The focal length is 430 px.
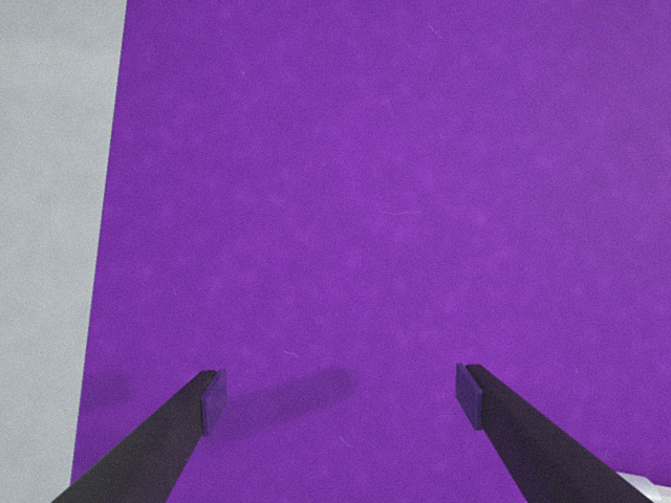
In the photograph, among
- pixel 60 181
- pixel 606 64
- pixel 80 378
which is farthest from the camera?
pixel 80 378

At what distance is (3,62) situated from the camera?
101.5 cm

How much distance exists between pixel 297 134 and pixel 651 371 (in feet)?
0.529

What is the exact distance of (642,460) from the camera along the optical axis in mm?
170

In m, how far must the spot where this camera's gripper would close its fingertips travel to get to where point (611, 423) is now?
0.113

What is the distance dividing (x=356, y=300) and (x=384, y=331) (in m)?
0.016

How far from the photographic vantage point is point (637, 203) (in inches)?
6.12

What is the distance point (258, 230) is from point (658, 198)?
14.6cm

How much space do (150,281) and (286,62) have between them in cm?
9.5

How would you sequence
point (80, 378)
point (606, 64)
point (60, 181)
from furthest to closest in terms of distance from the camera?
1. point (80, 378)
2. point (60, 181)
3. point (606, 64)

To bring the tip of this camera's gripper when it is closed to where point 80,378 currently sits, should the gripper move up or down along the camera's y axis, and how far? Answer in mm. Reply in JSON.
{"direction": "down", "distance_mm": 291}

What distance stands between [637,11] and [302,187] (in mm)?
130

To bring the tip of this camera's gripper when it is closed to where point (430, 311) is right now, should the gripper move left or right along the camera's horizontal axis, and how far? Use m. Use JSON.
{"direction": "right", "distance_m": 0.034}

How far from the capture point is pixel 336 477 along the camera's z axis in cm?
17.3

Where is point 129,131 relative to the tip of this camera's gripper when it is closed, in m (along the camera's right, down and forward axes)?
(-0.076, -0.086, 0.015)

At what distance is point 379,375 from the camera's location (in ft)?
0.546

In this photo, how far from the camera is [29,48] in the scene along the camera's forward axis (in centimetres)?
100.9

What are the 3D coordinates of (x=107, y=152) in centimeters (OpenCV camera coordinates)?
(-55.3, -24.0, 104.1)

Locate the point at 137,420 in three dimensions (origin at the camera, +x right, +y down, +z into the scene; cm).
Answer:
(-7.9, 6.7, 17.1)

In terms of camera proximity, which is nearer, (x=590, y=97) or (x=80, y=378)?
(x=590, y=97)

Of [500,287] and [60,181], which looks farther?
[60,181]

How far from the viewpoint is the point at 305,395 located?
168 mm

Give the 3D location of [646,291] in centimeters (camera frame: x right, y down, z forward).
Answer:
(11.6, 1.5, 16.0)

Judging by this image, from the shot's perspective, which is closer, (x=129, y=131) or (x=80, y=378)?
(x=129, y=131)

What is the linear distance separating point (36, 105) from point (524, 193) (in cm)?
121.8

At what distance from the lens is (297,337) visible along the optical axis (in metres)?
0.165

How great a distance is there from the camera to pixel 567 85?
15.0 cm
